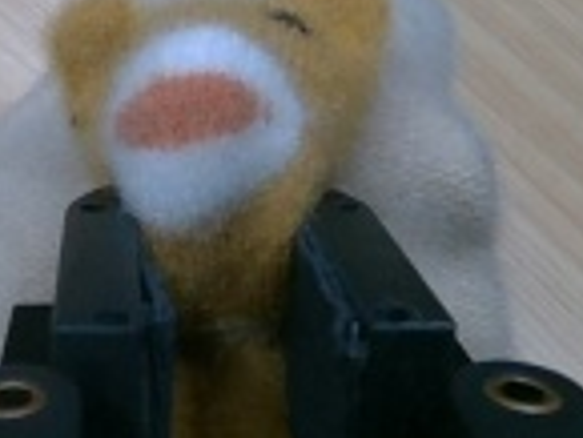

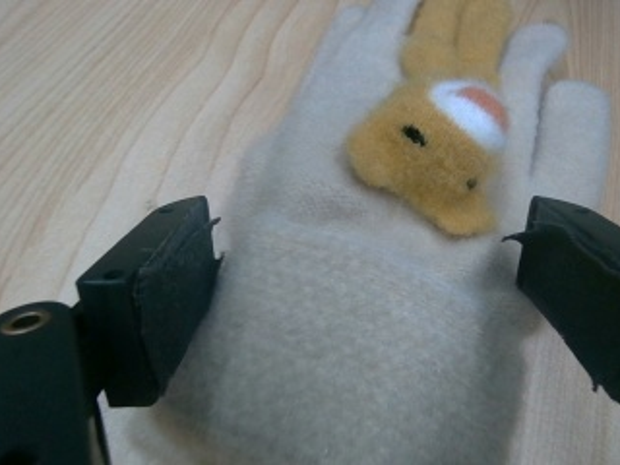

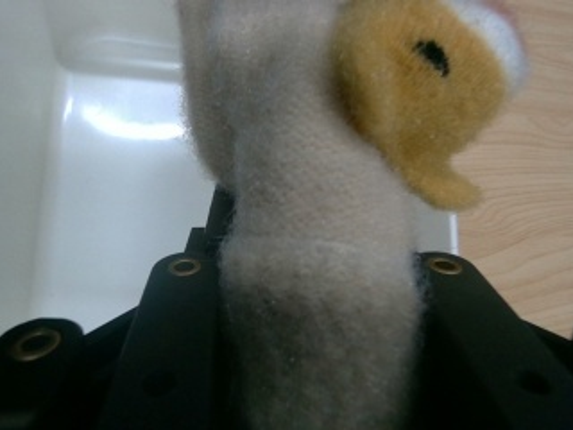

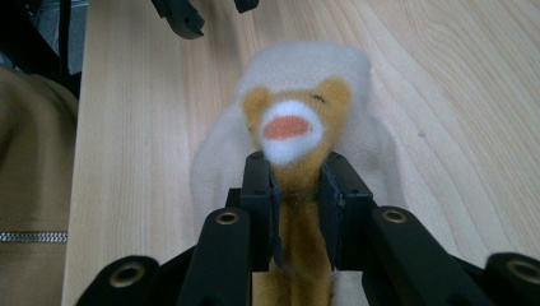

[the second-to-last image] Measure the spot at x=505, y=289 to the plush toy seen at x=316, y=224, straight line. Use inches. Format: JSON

{"result_in": 10.9}

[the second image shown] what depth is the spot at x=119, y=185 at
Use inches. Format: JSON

{"result_in": 5.7}

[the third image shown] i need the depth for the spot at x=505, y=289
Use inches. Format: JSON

{"result_in": 11.6}

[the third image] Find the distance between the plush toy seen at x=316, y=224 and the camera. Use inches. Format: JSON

{"result_in": 2.8}

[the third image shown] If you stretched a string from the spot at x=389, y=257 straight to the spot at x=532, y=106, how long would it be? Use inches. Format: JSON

{"result_in": 13.1}

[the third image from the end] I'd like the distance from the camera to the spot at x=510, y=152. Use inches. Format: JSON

{"result_in": 4.3}

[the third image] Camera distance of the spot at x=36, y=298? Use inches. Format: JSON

{"result_in": 7.8}

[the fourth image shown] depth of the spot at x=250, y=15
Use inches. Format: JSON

{"result_in": 8.8}

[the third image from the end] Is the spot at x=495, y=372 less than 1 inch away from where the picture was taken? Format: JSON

{"result": false}

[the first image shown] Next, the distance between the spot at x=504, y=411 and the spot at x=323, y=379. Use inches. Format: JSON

{"result_in": 0.7}

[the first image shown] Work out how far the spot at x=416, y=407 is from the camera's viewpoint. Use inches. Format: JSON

{"result_in": 3.0}

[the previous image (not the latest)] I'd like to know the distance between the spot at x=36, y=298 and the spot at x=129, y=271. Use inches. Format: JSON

{"result_in": 1.9}

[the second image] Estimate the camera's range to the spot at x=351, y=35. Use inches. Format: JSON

{"result_in": 5.3}

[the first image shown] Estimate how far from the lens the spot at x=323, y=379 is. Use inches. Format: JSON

{"result_in": 3.2}

